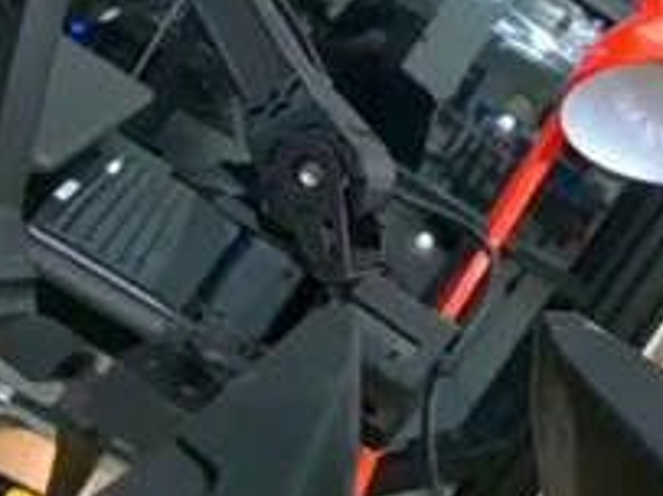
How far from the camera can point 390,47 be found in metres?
3.347

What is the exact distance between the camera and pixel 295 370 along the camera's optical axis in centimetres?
8.9

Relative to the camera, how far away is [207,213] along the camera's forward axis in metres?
1.365

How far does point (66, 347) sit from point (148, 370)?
0.051 m

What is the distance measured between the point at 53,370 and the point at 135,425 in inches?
2.33

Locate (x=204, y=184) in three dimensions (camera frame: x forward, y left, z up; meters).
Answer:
(1.464, 0.176, 0.090)

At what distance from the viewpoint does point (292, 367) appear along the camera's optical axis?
0.290 feet

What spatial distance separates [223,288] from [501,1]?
9.522ft

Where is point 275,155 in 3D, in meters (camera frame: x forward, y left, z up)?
(0.556, 0.029, 0.049)

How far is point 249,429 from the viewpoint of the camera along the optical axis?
3.03 inches

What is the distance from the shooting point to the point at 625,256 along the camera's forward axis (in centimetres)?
65.4

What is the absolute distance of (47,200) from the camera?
1.055 metres

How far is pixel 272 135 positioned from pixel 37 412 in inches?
16.31

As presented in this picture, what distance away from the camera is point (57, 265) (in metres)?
0.975

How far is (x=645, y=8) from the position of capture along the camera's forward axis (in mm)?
547

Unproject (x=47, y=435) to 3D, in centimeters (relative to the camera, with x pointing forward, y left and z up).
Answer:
(84.1, 22.2, -14.6)

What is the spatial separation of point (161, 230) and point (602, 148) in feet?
2.278
